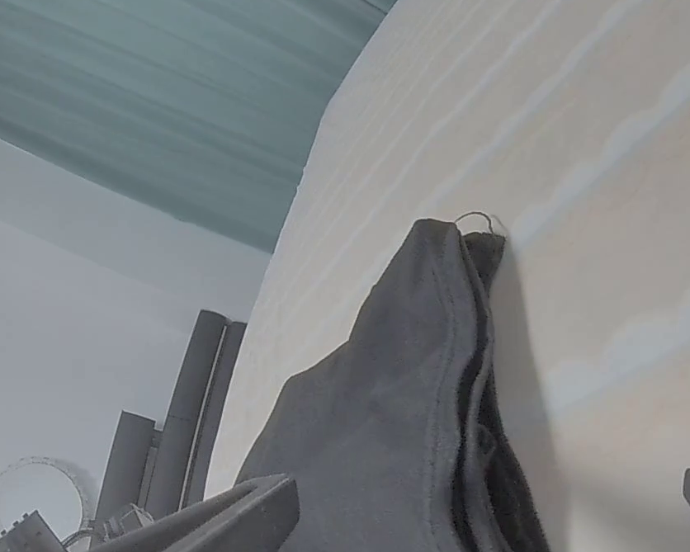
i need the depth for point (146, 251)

Approximately 237.6 centimeters.

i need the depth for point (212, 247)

Approximately 255.8 centimeters.

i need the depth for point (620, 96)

Approximately 13.6 centimeters.

